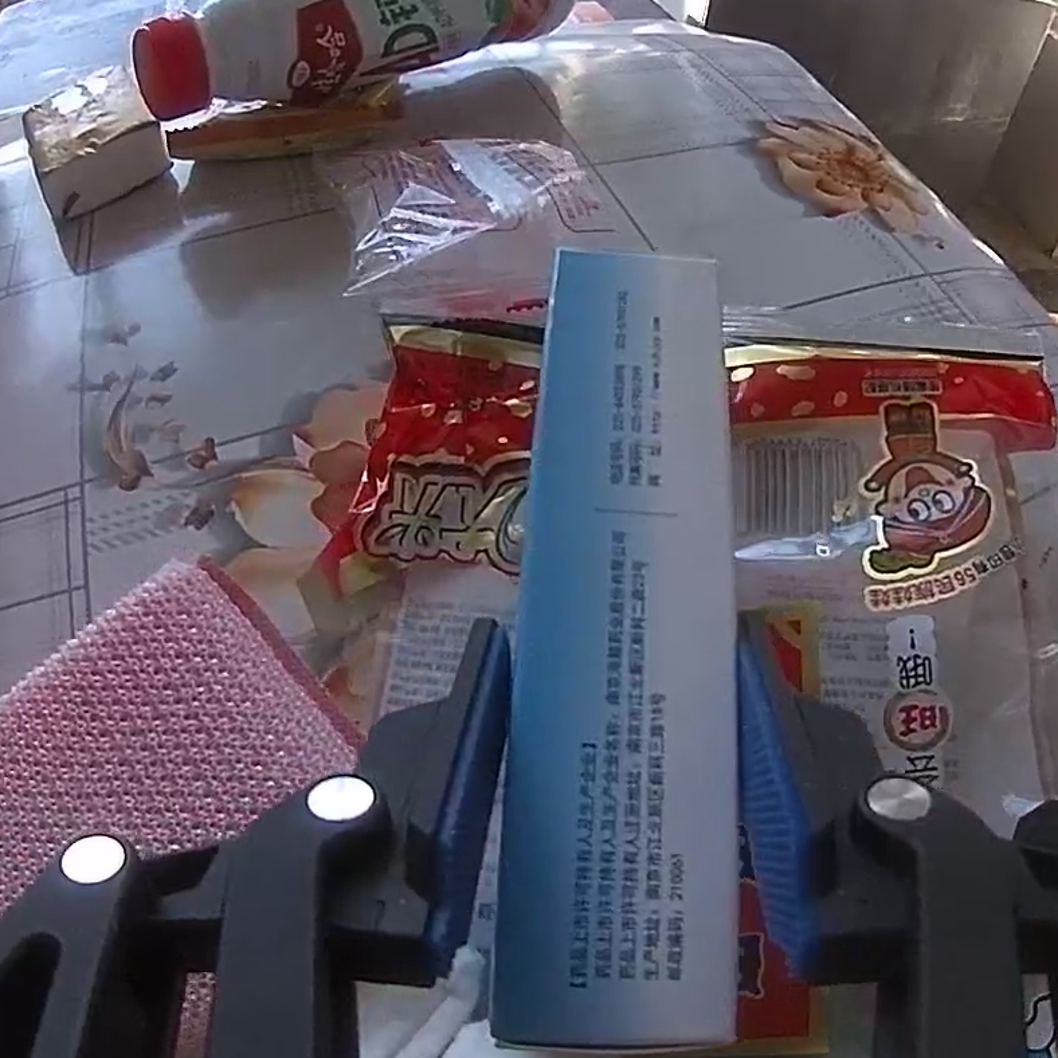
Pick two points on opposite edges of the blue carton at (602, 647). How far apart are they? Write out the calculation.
Physical size ≈ 3.1 cm
Opposite edges: (512, 645), (736, 652)
Size in pixels = √((736 - 512)² + (652 - 645)²) = 224 px
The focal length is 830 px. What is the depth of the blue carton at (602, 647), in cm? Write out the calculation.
Distance = focal length × physical size / size in pixels = 830 × 3.1 / 224 = 11.5 cm
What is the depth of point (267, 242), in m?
0.273
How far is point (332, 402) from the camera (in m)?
0.232
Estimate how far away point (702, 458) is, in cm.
12.9
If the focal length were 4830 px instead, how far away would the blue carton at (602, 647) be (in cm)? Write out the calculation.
Distance = focal length × physical size / size in pixels = 4830 × 3.1 / 224 = 66.8 cm
